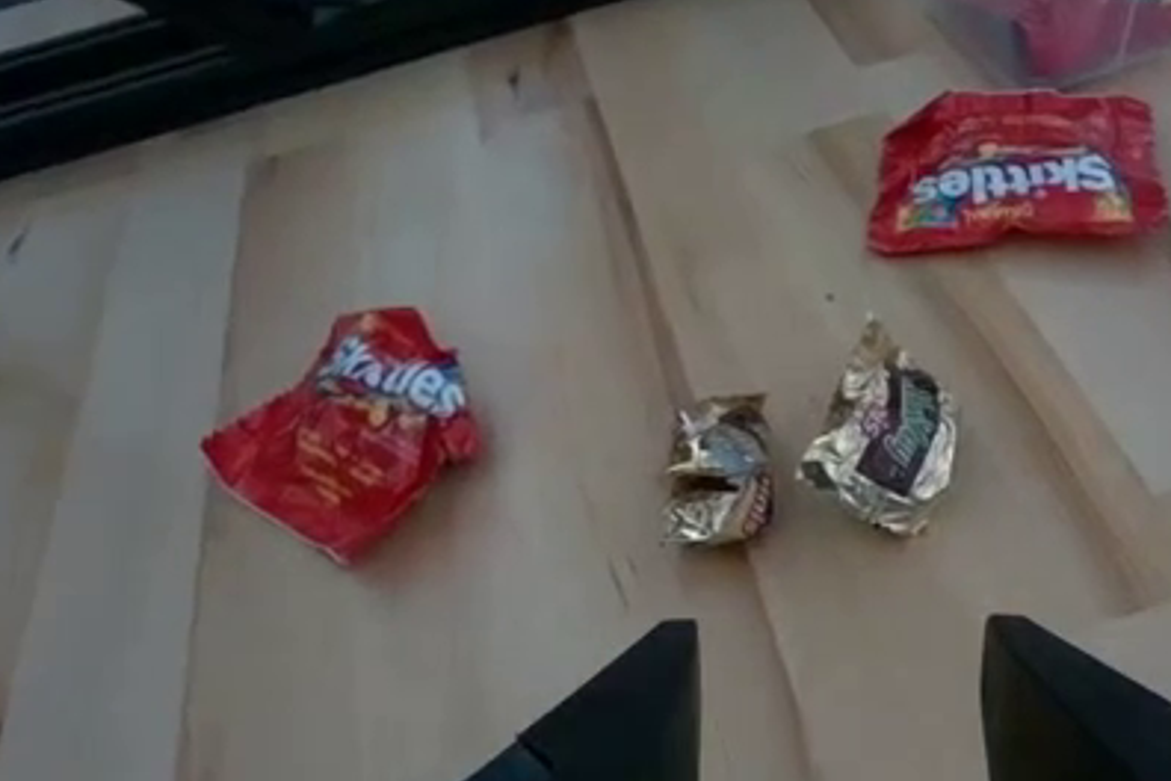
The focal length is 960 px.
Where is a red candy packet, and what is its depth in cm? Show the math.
Pixel: (326, 457)
Opposite edges: (265, 513), (448, 350)
Size in pixels = sqrt((448 - 265)**2 + (513 - 350)**2) = 245 px
Real size ~ 6.5 cm
Distance from the camera = focal length * real size / size in pixels = 960 * 6.5 / 245 = 25.5 cm
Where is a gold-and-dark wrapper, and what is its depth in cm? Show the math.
Pixel: (879, 460)
Opposite edges: (831, 402), (954, 460)
Size in pixels = sqrt((954 - 831)**2 + (460 - 402)**2) = 136 px
Real size ~ 3.1 cm
Distance from the camera = focal length * real size / size in pixels = 960 * 3.1 / 136 = 21.9 cm
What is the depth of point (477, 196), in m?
0.33
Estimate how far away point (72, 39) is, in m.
0.41
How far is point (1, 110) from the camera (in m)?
0.40
